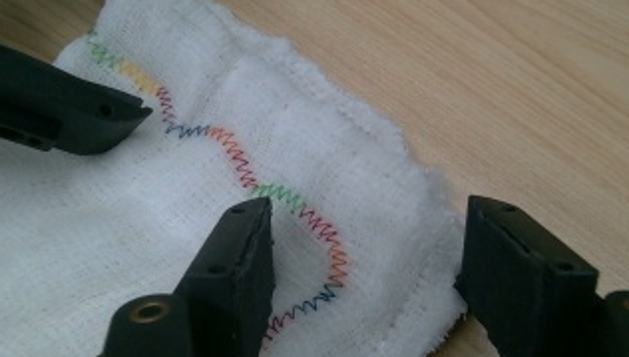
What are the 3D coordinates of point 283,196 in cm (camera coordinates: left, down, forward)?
(0.7, 0.4, 9.5)

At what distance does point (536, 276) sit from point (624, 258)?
0.062 meters

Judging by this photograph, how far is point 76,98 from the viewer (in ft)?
0.348

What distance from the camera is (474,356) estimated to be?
9.9 centimetres

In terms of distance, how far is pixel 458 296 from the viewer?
3.47 inches

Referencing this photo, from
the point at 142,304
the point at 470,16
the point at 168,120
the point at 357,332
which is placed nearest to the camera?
the point at 142,304

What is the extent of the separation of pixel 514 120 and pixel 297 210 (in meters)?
0.076

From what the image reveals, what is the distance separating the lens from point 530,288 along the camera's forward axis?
6.6cm

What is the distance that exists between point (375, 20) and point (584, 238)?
93 mm

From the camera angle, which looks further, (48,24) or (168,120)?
(48,24)

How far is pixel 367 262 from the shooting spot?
88 mm

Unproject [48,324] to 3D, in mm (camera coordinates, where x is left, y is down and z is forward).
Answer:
(55, 30, 91)

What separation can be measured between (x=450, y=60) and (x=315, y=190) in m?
0.074

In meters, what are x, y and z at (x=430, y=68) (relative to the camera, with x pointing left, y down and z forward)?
(-0.037, -0.035, 0.138)

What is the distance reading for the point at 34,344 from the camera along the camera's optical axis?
3.51 inches

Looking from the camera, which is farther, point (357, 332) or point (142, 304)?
point (357, 332)

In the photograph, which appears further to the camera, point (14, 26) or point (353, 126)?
point (14, 26)

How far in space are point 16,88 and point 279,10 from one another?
8.4cm

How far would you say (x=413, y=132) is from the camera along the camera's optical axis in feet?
0.419

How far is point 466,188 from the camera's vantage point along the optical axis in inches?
4.67

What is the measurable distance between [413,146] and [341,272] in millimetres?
52

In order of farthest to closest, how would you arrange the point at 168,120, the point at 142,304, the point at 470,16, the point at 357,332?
1. the point at 470,16
2. the point at 168,120
3. the point at 357,332
4. the point at 142,304

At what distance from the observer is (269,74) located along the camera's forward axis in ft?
0.369
